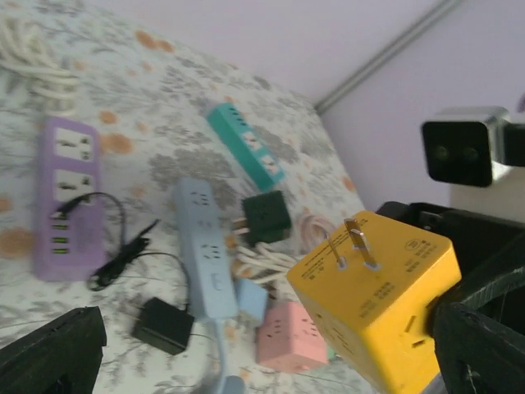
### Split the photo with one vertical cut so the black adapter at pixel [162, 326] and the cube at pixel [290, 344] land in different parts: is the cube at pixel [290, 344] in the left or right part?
Right

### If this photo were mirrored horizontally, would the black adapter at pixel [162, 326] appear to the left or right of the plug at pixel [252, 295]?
Right

